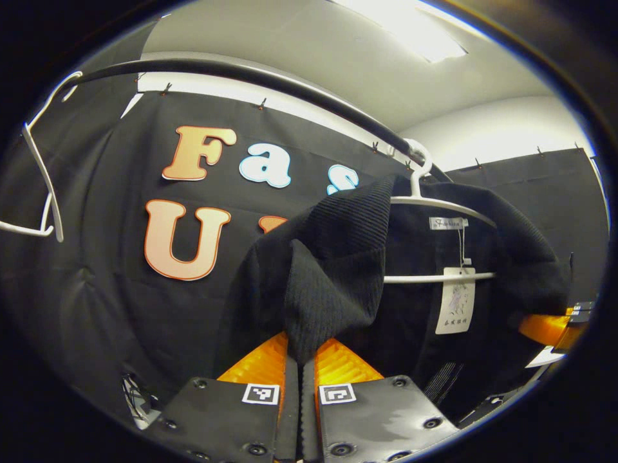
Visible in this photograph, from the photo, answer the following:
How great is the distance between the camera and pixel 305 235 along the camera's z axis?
186mm

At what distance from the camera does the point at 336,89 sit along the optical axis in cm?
186.3

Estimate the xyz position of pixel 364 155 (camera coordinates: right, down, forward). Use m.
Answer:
(0.326, -0.501, 1.090)

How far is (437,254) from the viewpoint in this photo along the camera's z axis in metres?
0.20

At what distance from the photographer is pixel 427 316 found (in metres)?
0.19

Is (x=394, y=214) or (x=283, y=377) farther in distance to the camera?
(x=394, y=214)

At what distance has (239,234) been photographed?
2.301 ft

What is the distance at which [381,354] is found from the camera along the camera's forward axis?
0.628ft

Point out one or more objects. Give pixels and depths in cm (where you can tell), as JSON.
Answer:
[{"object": "black knit garment", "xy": [340, 270], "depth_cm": 15.8}, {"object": "paper tag", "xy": [456, 302], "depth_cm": 17.9}, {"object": "black rail", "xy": [250, 74]}, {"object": "empty white hanger", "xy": [49, 184]}]

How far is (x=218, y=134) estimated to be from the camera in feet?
2.53

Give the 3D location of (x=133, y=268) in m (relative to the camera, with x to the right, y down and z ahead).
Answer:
(-0.606, 0.145, 0.511)

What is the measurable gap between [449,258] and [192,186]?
2.565ft

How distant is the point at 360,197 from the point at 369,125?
3.63 inches

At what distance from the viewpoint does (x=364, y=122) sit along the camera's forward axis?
178mm

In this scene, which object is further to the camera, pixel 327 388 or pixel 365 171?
pixel 365 171

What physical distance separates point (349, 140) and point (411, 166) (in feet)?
1.43

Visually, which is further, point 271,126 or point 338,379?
point 271,126

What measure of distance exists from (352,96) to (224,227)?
2.37 m
